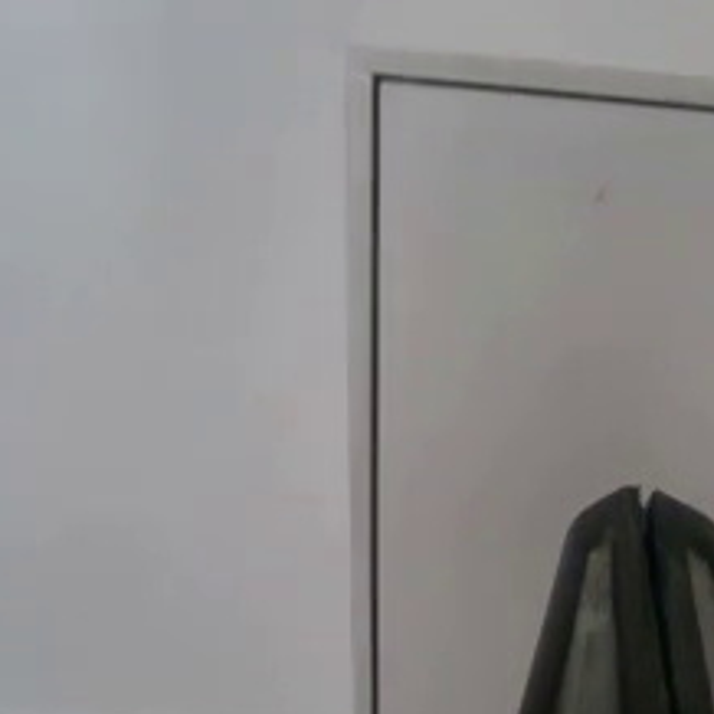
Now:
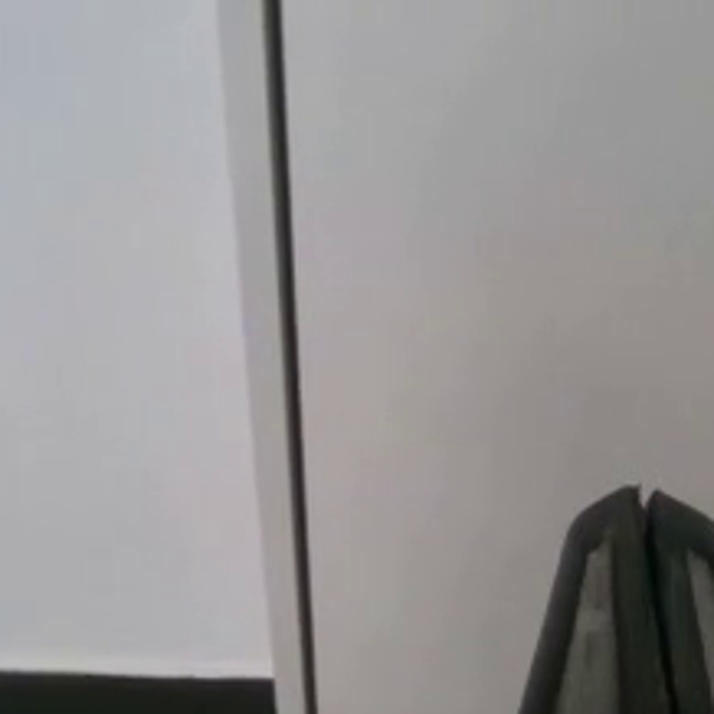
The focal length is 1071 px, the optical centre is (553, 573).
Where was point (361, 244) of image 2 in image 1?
[430, 610]
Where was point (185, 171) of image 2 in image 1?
[288, 430]
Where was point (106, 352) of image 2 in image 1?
[227, 532]
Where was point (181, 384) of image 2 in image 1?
[276, 551]
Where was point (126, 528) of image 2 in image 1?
[230, 639]
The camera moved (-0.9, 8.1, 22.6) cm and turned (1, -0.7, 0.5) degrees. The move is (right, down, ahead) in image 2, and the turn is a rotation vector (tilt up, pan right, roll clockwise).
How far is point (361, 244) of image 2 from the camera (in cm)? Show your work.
Match in image 1: (430, 610)
Lens distortion: small
With the camera's turn undone = (430, 610) rotated by (-1, 0.7, -0.5) degrees = (444, 630)
Shift in y = 630 - 244 = 386 px
Pixels from centre = 630 - 573 = 57 px
Depth = (focal length · move down - pixels from centre · move ahead) / shift = (1071 · 8.1 - 57 · 22.6) / 386 = (8675.1 - 1288.2) / 386 = 7386.9 / 386 = 19.1 cm
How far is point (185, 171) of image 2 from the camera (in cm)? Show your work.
Match in image 1: (288, 430)
Lens distortion: small
With the camera's turn undone = (288, 430) rotated by (-1, 0.7, -0.5) degrees = (301, 452)
Shift in y = 452 - 171 = 281 px
Pixels from centre = 452 - 573 = -121 px
Depth = (focal length · move down - pixels from centre · move ahead) / shift = (1071 · 8.1 - (-121) · 22.6) / 281 = (8675.1 - (-2734.6)) / 281 = 11409.7 / 281 = 40.6 cm
